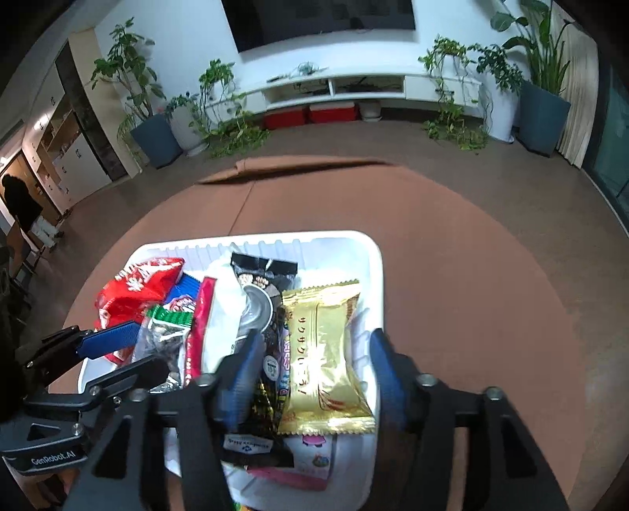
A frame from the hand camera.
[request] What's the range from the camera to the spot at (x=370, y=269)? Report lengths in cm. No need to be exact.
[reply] The spot at (x=370, y=269) sits about 16 centimeters away.
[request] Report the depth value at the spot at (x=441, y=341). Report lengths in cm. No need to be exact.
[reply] The camera is 14 centimeters from the spot at (x=441, y=341).
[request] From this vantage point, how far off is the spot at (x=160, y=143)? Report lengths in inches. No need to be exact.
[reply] Depth: 65 inches.
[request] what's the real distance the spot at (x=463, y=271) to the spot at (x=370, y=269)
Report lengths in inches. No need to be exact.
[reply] approx 3 inches
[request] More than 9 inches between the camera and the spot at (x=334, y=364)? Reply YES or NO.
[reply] NO
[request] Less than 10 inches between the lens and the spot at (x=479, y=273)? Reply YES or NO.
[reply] YES
